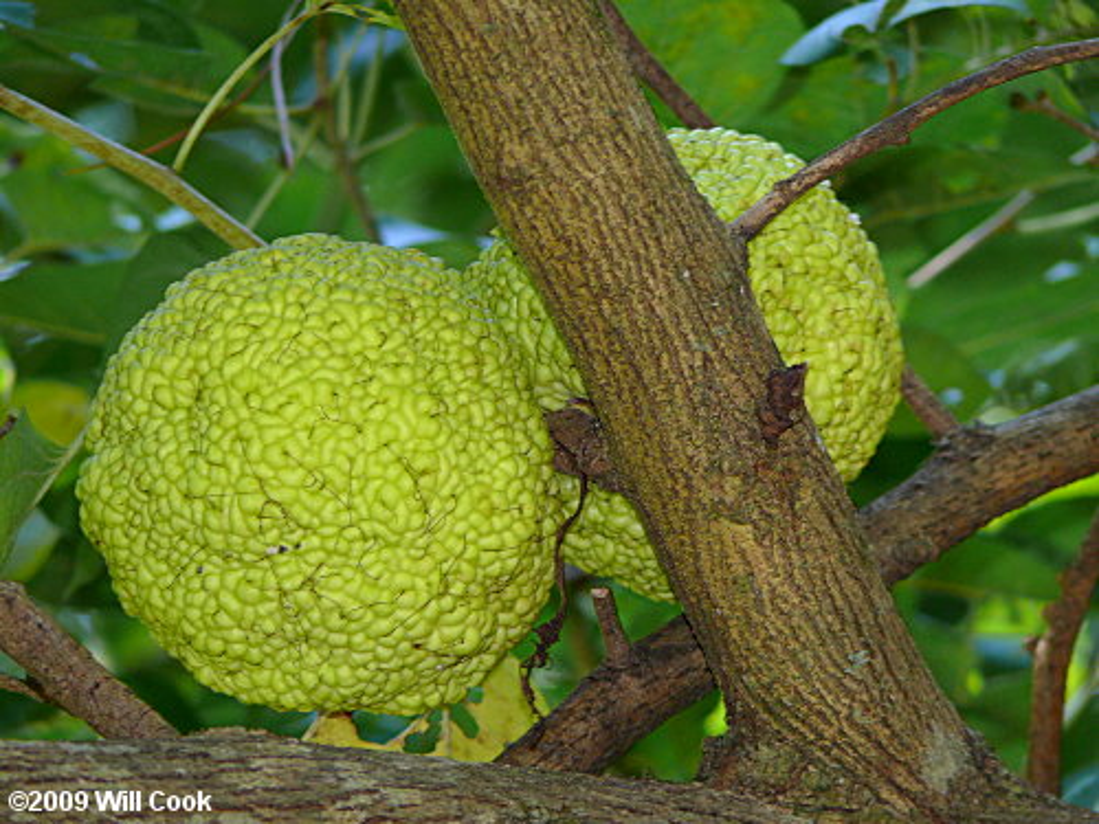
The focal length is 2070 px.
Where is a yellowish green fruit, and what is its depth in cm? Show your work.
Position in the image: (324, 482)
Endpoints: (170, 288), (482, 675)
Size in the image = √((482 − 170)² + (675 − 288)²) = 497 px
Physical size ≈ 11.6 cm
Distance from the camera = focal length × physical size / size in the image = 2070 × 11.6 / 497 = 48.3 cm
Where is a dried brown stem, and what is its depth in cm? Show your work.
Position in the image: (612, 627)
Endpoints: (598, 587), (620, 666)
Size in the image = √((620 − 598)² + (666 − 587)²) = 82 px
Physical size ≈ 2.0 cm
Distance from the camera = focal length × physical size / size in the image = 2070 × 2.0 / 82 = 50.5 cm
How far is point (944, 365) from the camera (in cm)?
72.2
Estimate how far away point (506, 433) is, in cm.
49.4
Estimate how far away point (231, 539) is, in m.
0.476
